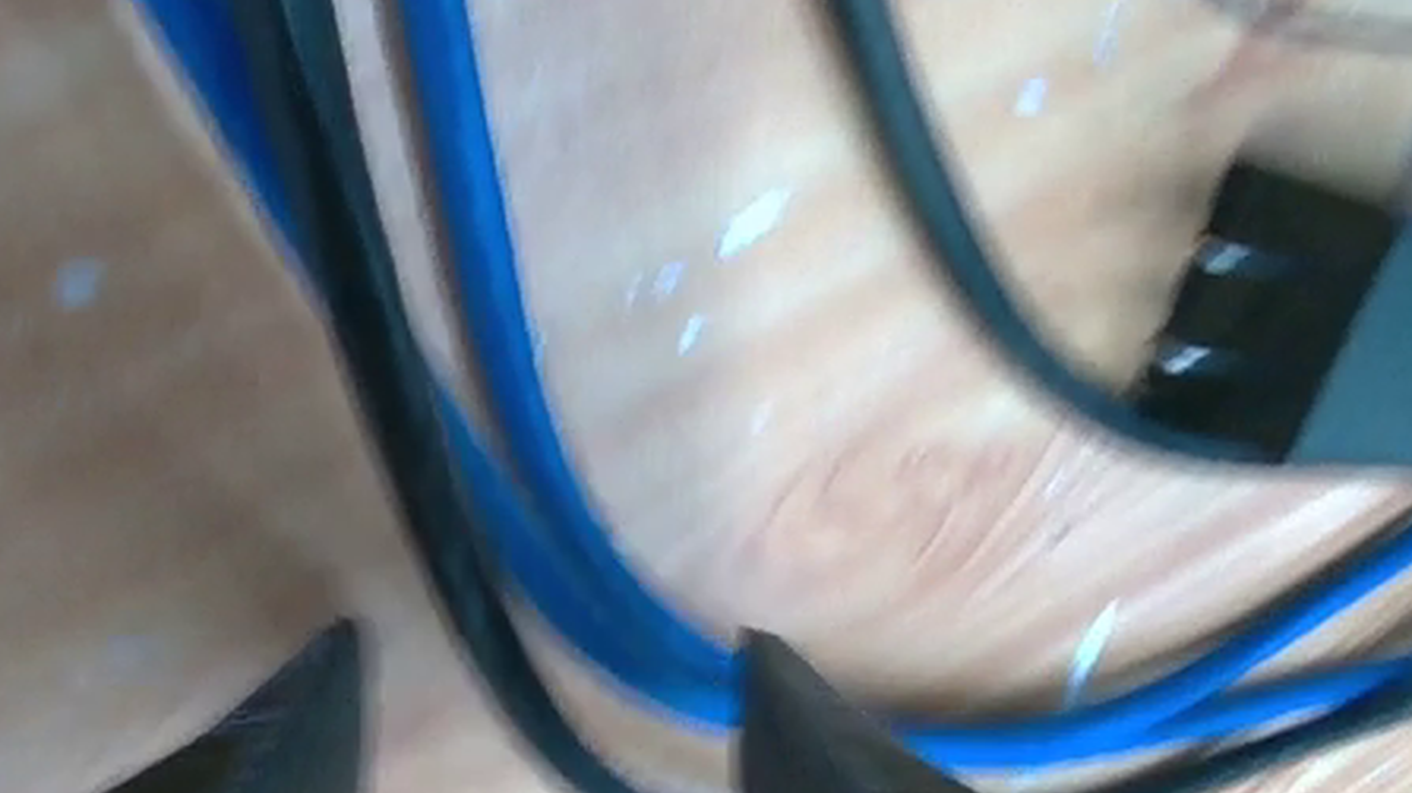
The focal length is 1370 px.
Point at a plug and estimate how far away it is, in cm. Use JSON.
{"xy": [1369, 333], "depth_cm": 16.5}
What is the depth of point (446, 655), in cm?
16.0
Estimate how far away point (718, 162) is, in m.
0.145
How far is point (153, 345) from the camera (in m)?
0.129
